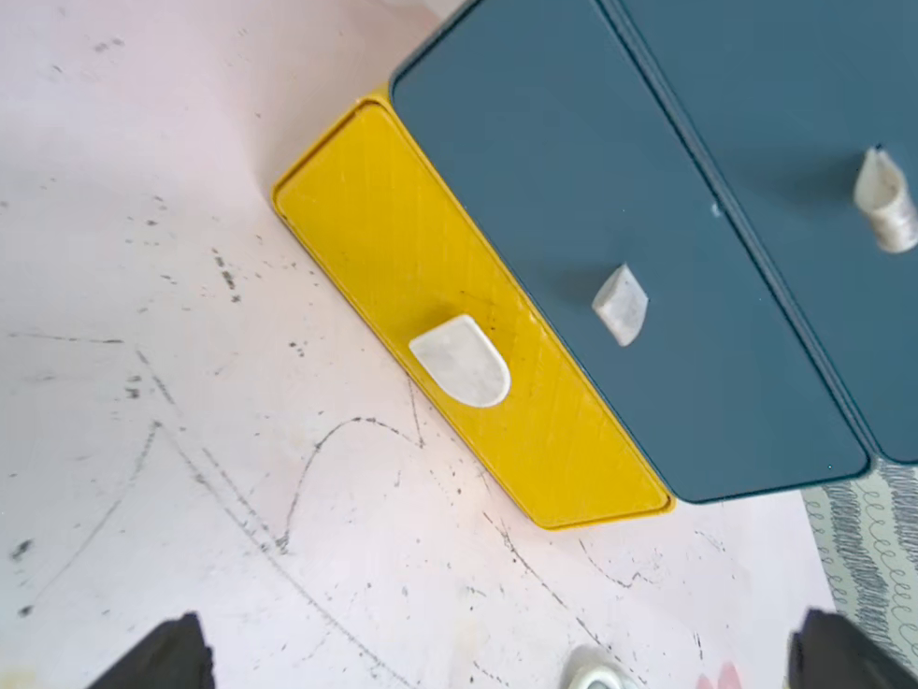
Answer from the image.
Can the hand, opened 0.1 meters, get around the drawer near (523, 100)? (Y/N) Y
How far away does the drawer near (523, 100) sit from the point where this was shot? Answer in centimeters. roughly 17.9 centimeters
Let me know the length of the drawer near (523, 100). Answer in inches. roughly 7.1 inches
